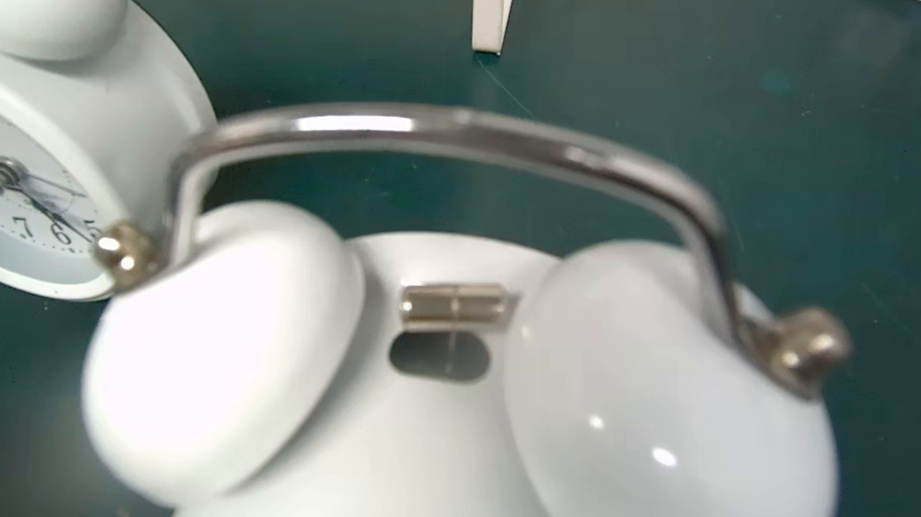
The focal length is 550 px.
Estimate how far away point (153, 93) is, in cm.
13.8
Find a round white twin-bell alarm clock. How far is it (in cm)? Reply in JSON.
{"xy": [487, 459], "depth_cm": 6.7}
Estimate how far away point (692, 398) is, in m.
0.06
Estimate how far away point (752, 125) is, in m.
0.21
